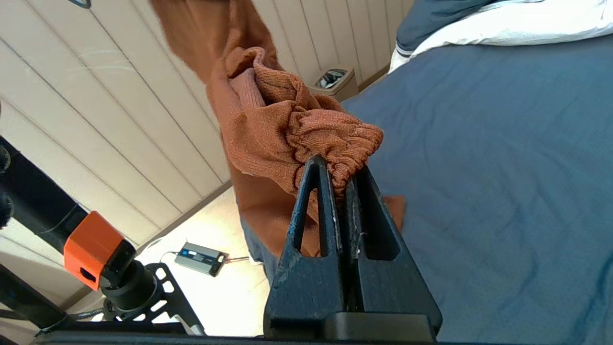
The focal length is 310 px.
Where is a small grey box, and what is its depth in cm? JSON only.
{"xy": [199, 258], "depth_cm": 138.5}
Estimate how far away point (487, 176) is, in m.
0.573
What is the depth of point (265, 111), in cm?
13.4
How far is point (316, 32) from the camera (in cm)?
121.6
